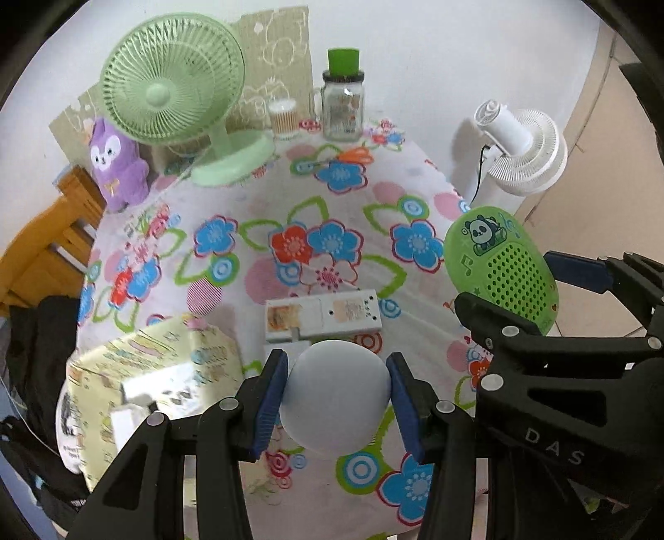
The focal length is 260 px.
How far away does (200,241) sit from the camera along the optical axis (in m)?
0.34

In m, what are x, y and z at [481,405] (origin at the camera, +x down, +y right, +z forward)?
(0.034, 0.044, 0.061)

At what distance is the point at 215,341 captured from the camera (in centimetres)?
20.9

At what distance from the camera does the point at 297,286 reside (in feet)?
0.99

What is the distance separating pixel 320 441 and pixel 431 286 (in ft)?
0.81

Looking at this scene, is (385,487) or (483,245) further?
(385,487)

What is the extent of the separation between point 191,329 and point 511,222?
0.24 metres

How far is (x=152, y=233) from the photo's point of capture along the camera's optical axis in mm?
356

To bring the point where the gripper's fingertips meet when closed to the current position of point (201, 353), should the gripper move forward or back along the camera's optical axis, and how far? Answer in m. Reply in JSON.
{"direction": "forward", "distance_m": 0.044}

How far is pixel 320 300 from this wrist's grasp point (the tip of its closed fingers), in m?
0.14

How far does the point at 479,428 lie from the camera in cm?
6.2

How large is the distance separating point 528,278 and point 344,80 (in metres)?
0.40

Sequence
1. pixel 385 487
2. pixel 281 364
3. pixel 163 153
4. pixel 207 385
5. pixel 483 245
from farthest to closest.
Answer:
pixel 163 153, pixel 385 487, pixel 207 385, pixel 483 245, pixel 281 364

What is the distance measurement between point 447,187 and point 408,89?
344 mm

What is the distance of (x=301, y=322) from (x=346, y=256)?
0.11 meters

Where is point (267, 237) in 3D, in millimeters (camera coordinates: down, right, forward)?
(-72, -91, 336)

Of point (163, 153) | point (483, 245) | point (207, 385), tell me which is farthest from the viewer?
point (163, 153)

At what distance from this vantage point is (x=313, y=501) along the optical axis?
19.4 cm

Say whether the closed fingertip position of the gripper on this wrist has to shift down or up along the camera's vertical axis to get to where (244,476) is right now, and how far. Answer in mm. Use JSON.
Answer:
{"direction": "down", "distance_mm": 104}

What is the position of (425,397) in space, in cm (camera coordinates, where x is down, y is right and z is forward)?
(3.7, 3.1, 7.8)

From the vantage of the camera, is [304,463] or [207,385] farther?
[304,463]

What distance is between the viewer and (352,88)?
0.33 m

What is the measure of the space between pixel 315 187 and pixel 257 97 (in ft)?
0.92

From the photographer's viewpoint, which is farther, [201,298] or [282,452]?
[201,298]

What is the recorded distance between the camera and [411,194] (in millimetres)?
367

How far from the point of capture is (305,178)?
38.8cm

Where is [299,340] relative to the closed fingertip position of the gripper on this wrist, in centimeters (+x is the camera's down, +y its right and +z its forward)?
(1.7, -3.5, 12.5)
